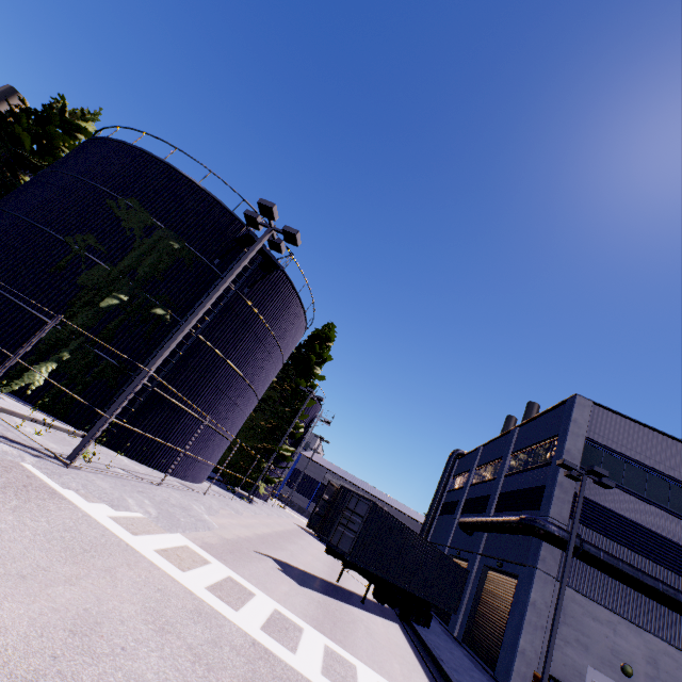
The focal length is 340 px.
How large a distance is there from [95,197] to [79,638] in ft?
58.3

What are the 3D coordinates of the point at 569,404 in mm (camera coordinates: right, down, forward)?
(13993, 3881, 20875)

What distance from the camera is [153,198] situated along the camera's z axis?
648 inches

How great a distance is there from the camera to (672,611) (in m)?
15.1

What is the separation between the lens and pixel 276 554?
14.6 metres

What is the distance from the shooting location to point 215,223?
17.5 metres

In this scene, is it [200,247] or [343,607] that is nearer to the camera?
[343,607]

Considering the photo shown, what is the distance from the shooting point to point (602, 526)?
17.6 metres

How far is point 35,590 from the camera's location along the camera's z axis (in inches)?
165

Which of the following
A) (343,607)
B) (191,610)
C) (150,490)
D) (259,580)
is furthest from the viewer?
(343,607)

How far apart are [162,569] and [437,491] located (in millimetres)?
37942

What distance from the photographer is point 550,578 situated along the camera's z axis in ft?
53.7

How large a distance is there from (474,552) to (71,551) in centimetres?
2585

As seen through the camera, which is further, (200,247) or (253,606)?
(200,247)

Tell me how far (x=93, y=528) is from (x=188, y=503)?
23.5ft

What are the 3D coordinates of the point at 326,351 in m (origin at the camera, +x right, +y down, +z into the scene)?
(-1.44, 1.02, 34.25)

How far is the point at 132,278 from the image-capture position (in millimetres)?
15219

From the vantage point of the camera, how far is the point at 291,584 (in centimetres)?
1142

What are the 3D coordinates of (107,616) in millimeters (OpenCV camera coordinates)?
(-3089, 3638, 4504)

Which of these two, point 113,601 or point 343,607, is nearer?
point 113,601

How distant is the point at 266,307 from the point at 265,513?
17.6m

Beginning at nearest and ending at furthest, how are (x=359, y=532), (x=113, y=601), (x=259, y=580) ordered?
(x=113, y=601) < (x=259, y=580) < (x=359, y=532)

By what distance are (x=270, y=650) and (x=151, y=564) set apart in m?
2.79
